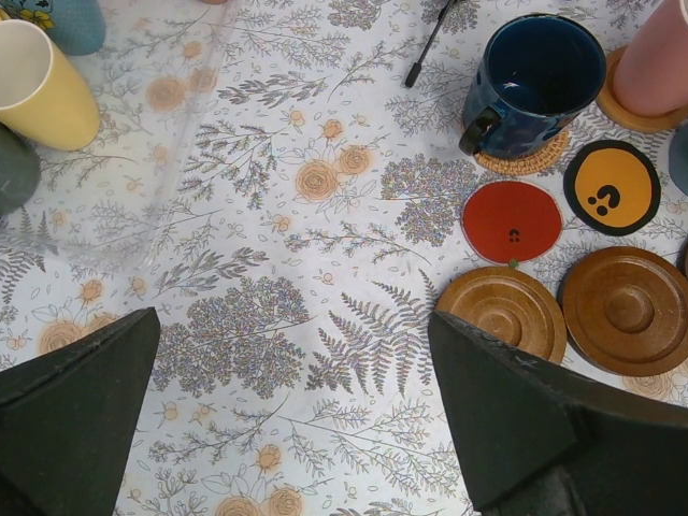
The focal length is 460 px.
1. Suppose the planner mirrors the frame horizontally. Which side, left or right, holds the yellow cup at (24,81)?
right
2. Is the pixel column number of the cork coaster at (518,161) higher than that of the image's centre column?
yes
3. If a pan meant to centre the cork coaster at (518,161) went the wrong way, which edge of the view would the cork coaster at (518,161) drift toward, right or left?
right
